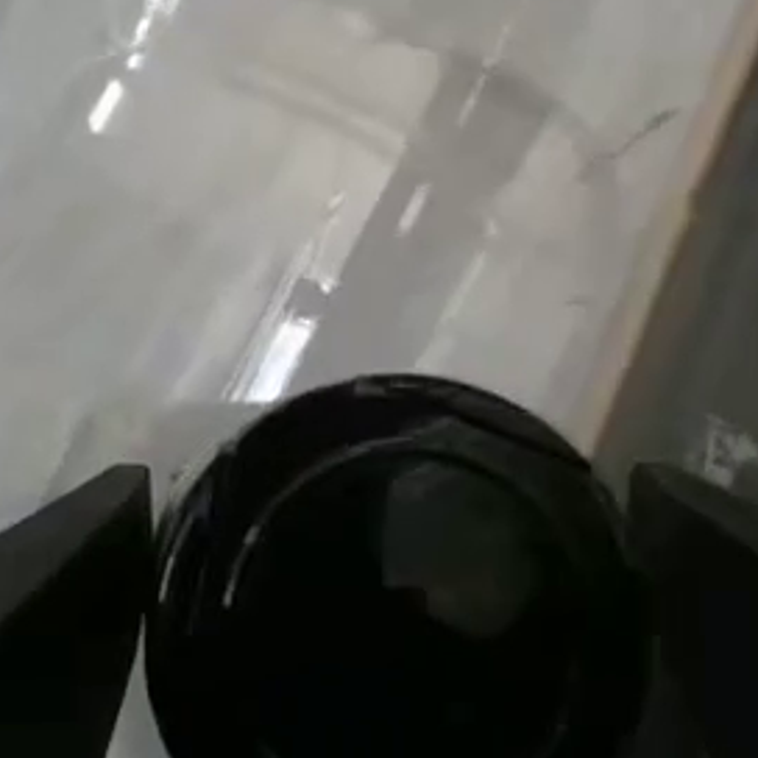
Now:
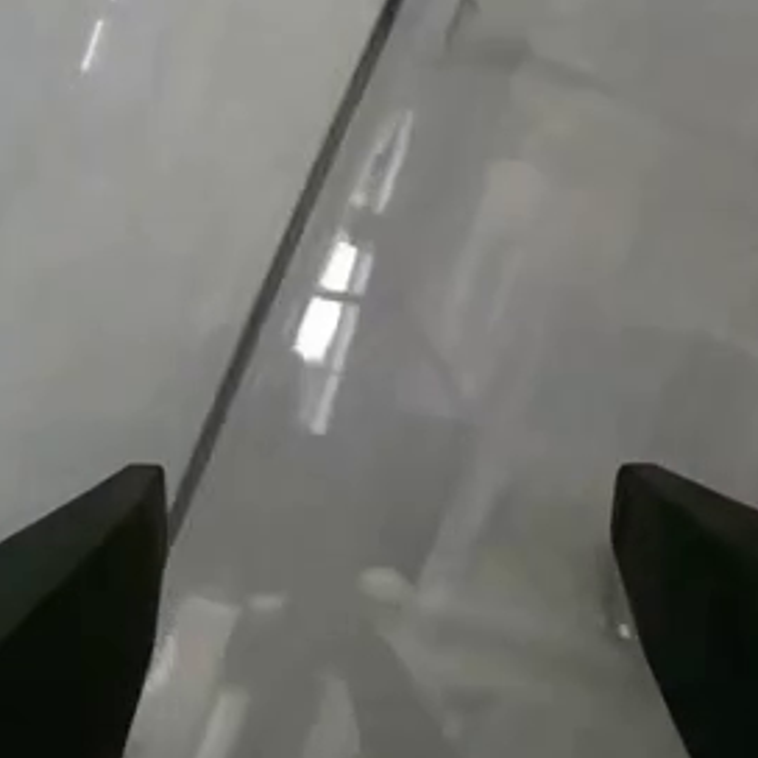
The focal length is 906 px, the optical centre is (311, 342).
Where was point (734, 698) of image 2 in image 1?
on the gripper
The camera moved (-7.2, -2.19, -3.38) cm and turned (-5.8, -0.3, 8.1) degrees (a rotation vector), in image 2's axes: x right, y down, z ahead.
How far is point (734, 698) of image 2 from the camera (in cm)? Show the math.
In image 1: it moves with the camera, so can't triangulate
Depth ≈ 8.1 cm
